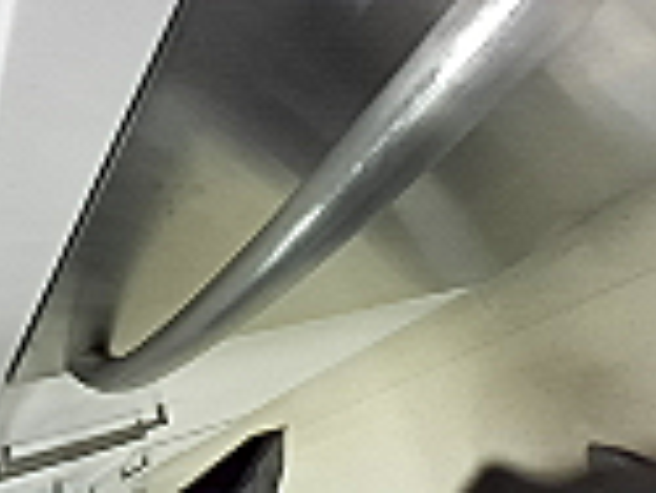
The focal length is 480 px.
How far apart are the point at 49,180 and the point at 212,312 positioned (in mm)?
86

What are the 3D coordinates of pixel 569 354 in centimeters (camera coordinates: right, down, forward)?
(44.0, 19.7, 83.5)

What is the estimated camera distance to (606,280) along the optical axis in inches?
30.98

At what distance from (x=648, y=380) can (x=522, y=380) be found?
8.69 inches

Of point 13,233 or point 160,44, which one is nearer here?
point 160,44

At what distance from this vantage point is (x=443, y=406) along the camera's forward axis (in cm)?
104.7

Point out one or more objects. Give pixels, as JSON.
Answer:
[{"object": "dishwasher", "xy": [317, 144]}]

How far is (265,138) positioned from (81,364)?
0.249m

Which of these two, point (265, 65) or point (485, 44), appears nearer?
point (485, 44)

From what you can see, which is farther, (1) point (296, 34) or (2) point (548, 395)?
(2) point (548, 395)

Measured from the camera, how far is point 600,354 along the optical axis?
2.611ft

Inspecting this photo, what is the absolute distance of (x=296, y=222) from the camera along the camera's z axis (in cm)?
17.9

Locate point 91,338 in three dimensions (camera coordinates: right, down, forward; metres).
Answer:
(-0.168, 0.066, 0.352)

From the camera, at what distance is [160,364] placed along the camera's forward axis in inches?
10.64

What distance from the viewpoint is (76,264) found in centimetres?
26.5

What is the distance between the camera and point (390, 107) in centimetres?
14.8

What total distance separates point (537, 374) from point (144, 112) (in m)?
0.891

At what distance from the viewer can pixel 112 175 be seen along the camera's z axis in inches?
8.36
